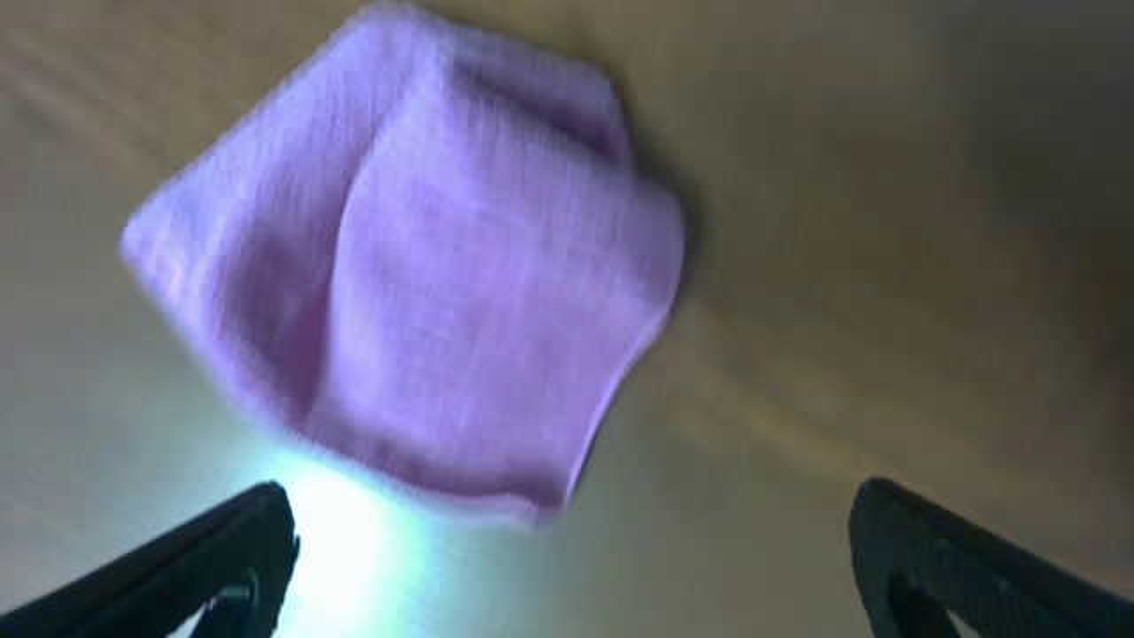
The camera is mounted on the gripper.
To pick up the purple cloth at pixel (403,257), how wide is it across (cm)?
roughly 18.6 cm

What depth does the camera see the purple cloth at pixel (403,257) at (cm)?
roughly 23.4 cm

